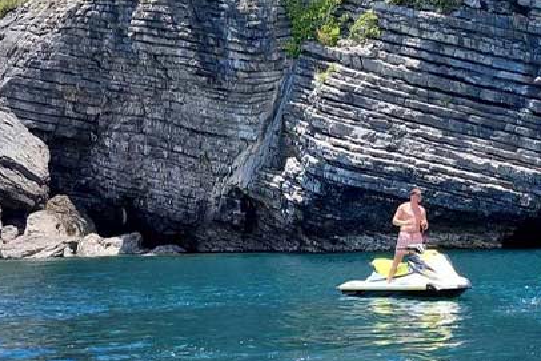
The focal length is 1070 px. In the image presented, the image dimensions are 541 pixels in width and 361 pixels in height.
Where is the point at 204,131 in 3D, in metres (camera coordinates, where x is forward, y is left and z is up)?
(43.99, 2.66, 2.02)

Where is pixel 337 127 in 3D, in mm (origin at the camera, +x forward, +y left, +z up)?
(37892, -2389, 1893)

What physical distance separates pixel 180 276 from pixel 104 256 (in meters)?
11.9

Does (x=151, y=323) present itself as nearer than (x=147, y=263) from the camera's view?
Yes

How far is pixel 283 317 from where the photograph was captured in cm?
2042

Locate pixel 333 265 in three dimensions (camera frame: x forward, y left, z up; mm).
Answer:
(33100, -1961, -2628)

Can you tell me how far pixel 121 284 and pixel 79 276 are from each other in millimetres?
3499

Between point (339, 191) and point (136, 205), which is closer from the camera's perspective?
point (339, 191)

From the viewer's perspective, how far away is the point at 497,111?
37.9 m

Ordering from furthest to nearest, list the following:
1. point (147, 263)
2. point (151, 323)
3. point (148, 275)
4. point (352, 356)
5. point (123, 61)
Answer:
point (123, 61) → point (147, 263) → point (148, 275) → point (151, 323) → point (352, 356)

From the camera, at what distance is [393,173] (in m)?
37.2

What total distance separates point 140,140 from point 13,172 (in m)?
5.24

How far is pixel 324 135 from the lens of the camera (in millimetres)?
38054

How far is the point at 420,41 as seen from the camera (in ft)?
126

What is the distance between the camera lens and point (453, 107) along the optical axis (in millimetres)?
37886

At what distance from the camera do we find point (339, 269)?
103 feet

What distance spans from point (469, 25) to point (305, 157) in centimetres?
771

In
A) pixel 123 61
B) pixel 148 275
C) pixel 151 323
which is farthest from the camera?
pixel 123 61

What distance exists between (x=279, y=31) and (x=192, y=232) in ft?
31.0

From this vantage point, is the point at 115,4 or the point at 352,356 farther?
the point at 115,4

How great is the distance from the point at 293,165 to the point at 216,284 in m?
12.0

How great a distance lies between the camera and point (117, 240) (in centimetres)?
4483

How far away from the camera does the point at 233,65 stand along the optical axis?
4336 cm
